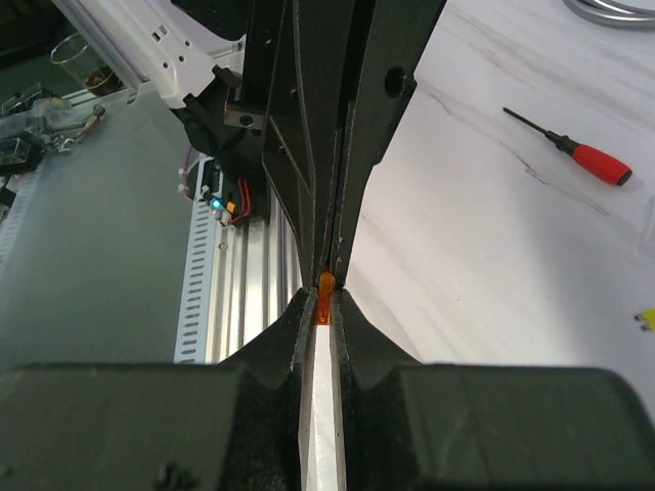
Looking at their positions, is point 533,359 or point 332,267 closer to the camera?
point 332,267

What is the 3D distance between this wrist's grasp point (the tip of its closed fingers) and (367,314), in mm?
281

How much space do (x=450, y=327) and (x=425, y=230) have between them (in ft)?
0.38

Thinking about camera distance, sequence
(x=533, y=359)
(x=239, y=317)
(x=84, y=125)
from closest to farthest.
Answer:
(x=533, y=359)
(x=239, y=317)
(x=84, y=125)

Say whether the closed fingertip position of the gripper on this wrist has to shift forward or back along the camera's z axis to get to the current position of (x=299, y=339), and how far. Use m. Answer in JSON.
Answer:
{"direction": "back", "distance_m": 0.056}

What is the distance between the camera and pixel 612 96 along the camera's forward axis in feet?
1.53

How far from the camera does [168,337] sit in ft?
1.56

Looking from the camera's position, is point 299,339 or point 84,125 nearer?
point 299,339

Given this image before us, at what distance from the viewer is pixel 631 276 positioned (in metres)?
0.37

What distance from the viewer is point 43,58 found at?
2.84 m

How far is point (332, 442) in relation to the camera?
36.9 cm

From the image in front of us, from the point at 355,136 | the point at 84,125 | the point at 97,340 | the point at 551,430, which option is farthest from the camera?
the point at 84,125

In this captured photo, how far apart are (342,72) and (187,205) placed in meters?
0.49

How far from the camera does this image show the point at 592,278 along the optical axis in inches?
14.77

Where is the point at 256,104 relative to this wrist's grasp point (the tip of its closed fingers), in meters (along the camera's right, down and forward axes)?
(-0.028, -0.084, 0.036)

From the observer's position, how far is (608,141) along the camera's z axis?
43.9 cm

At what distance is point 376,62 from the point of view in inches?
5.38

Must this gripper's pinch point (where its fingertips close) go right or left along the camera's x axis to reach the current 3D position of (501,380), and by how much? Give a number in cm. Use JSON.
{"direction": "right", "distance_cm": 2.0}

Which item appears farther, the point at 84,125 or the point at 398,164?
the point at 84,125

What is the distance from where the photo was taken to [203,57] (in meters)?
0.44

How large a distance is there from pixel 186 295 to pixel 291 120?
1.260 feet

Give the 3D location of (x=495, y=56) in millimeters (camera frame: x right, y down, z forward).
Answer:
(229, -264, 551)

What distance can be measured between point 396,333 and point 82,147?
67.8cm

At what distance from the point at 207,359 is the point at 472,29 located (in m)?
0.59

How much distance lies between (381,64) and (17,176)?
86.6cm

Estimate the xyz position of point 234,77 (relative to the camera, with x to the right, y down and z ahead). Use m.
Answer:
(-0.109, -0.195, 0.457)

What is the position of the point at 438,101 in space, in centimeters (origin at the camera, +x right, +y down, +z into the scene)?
(14.6, -19.7, 54.1)
